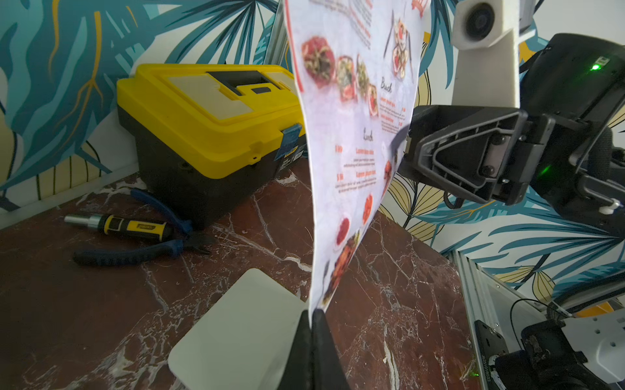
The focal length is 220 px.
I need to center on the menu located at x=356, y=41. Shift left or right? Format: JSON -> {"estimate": "right"}
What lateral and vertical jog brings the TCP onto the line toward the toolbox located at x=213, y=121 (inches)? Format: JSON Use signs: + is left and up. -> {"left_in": 4.7, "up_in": 1.7}
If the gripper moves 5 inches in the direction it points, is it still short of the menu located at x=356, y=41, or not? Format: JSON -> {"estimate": false}
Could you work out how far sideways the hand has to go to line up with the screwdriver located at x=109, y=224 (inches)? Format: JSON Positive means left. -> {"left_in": 10.4}
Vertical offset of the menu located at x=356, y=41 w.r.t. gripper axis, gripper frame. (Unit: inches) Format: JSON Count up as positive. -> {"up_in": 4.0}
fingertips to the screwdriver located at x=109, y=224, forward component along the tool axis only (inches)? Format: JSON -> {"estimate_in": 6.9}
